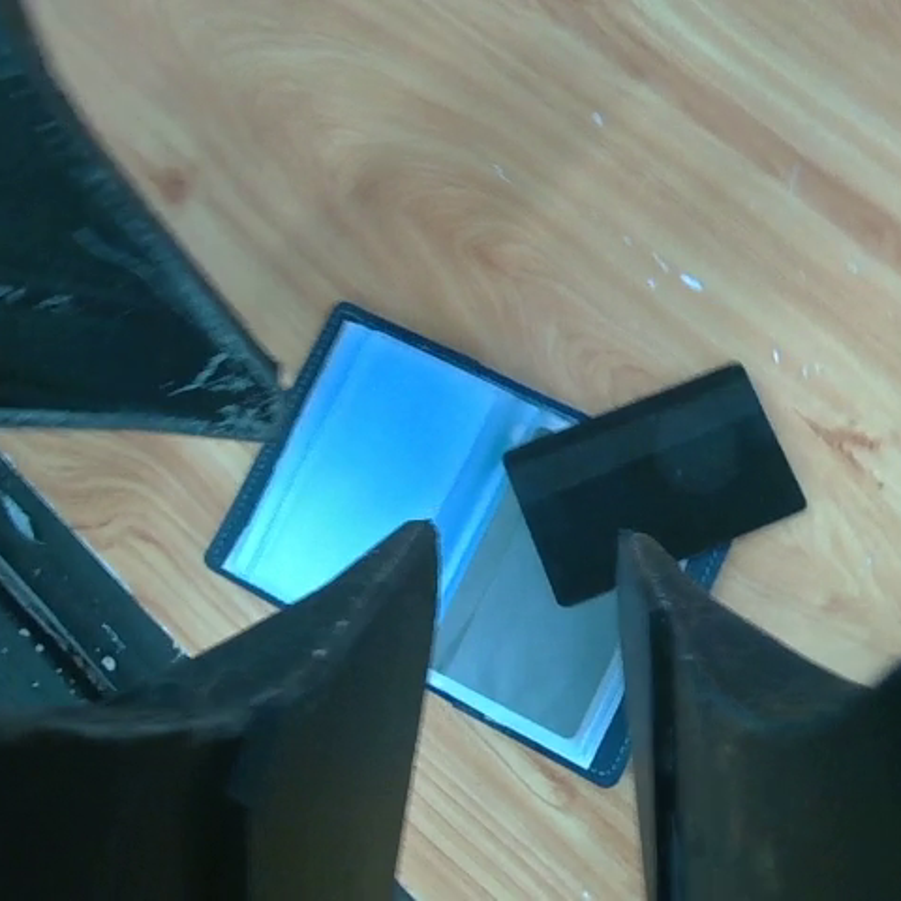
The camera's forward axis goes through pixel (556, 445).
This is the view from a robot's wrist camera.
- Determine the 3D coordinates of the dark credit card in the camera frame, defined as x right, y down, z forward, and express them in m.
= [0.035, 0.008, 0.260]
